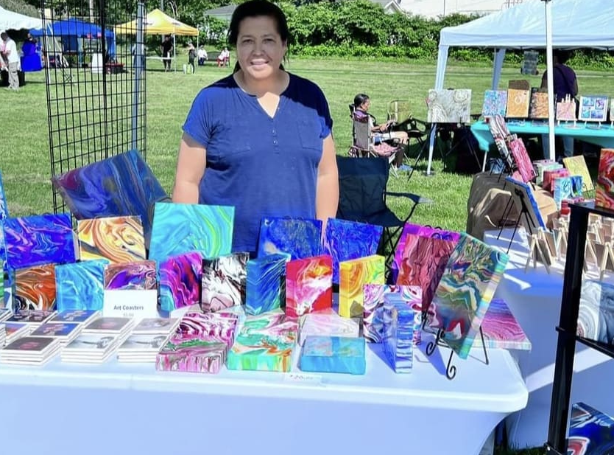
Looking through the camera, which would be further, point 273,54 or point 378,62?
point 378,62

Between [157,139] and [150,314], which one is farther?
[157,139]

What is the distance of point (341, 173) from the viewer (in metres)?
4.09

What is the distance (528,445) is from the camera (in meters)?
2.70

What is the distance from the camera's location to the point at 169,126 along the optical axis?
10306 mm

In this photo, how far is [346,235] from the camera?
2.04 m

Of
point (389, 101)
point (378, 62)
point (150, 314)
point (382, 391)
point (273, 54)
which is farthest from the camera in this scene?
point (378, 62)

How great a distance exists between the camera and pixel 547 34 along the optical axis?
13.3 ft

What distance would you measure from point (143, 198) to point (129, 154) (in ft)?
0.84

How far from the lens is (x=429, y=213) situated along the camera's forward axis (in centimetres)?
587

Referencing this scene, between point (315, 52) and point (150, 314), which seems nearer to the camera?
point (150, 314)

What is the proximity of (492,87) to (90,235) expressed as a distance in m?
8.38

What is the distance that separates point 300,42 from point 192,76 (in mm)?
11003

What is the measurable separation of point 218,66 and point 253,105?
78.2 feet

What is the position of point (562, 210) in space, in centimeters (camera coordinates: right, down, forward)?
(99, -7, 261)

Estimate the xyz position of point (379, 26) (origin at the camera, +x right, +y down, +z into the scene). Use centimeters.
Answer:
(329, -910, 2995)

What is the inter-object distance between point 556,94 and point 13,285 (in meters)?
7.60

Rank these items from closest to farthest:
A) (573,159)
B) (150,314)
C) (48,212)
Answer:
(150,314), (573,159), (48,212)

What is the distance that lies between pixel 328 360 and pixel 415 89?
645 inches

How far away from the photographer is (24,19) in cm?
1578

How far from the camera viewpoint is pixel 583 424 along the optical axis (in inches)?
76.8

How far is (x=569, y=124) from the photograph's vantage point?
296 inches

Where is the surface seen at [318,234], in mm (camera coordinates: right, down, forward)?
(34, 19, 2040)
